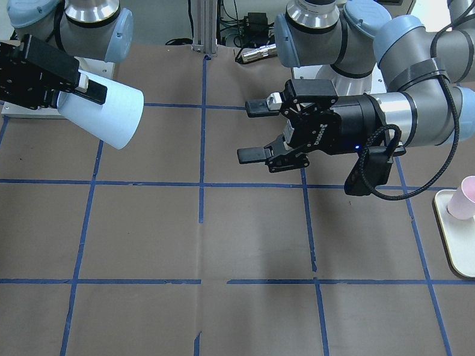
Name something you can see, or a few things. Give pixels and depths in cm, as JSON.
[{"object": "aluminium frame post", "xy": [205, 12], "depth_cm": 109.1}, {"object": "pink plastic cup", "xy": [474, 193], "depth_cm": 93.9}]
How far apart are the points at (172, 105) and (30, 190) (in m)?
0.41
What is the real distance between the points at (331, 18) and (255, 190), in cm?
40.0
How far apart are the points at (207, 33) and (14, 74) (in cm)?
80.5
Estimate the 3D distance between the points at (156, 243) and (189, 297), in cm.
14.2
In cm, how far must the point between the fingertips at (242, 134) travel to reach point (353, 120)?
13.8
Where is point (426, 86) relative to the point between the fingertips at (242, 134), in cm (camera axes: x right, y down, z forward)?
24.4, -6.8, 2.1
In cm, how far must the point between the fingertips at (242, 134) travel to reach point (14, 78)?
26.2
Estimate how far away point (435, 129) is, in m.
0.55
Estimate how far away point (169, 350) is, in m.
0.78
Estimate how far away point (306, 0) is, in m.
0.85
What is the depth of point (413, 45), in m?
0.58
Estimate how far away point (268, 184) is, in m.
0.98
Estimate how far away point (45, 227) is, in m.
0.90
